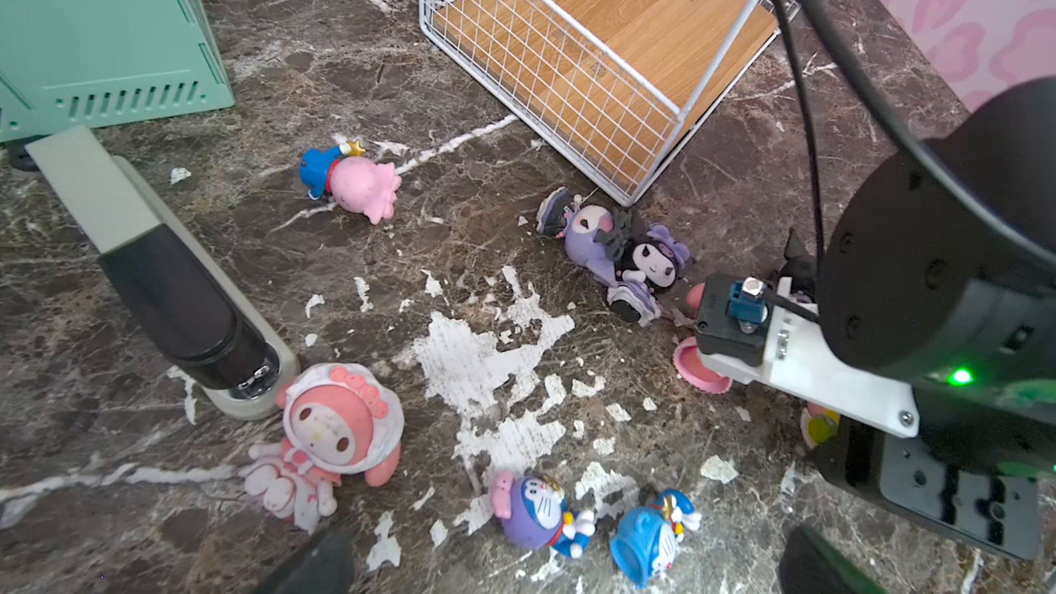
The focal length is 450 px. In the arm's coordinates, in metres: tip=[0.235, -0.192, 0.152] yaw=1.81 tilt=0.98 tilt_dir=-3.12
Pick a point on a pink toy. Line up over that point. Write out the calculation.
Pink toy: pixel (342, 416)
Spot straight below the gripper: (476, 545)
Gap right in the picture ≈ -0.065 m
Gap up in the picture ≈ 0.045 m
Picture right, in the arm's axes = (cos(yaw), sin(yaw)) = (cos(1.81), sin(1.81)) = (-0.237, 0.972)
Picture up, in the arm's axes = (-sin(yaw), cos(yaw)) = (-0.972, -0.237)
Move = gap right · picture right + gap up · picture up = -0.065 · (-0.237, 0.972) + 0.045 · (-0.972, -0.237) = (-0.028, -0.074) m
New position = tip + move = (0.235, -0.192) + (-0.028, -0.074) = (0.207, -0.266) m
Distance to move = √((-0.028)² + (-0.074)²) = 0.079 m
Lined up before moving (within 0.02 m)? 0.079 ≥ 0.02, so no
